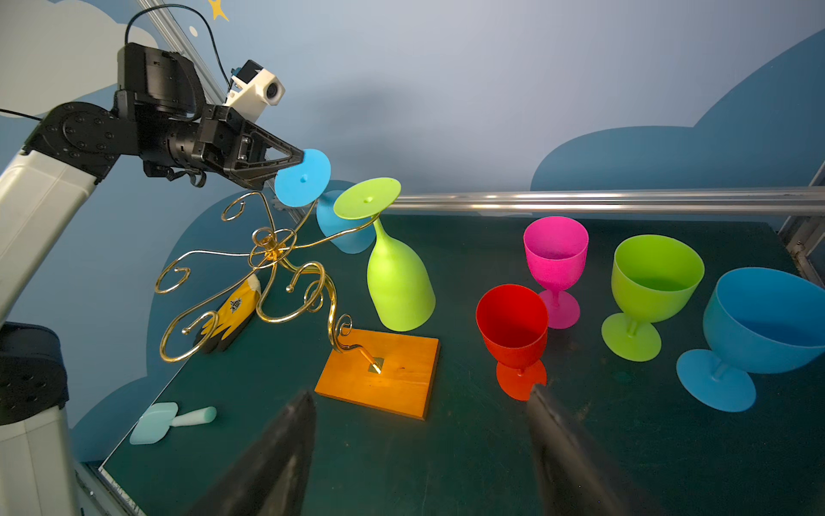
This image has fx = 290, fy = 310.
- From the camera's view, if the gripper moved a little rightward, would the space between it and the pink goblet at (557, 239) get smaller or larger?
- Smaller
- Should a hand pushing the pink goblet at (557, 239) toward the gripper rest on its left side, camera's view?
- No
